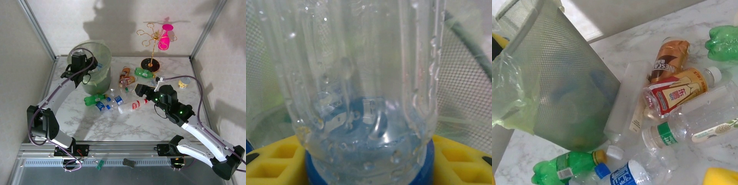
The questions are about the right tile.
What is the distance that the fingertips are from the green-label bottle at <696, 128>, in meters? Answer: roughly 0.268 meters
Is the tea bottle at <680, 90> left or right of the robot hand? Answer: right
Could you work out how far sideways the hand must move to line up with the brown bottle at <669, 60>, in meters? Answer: right: 0.132 meters
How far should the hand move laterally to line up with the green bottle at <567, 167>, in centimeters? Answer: left: 6.2 centimeters
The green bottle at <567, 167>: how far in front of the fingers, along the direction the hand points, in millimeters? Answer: roughly 257 millimeters
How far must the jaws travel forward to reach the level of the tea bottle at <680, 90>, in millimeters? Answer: roughly 249 millimeters
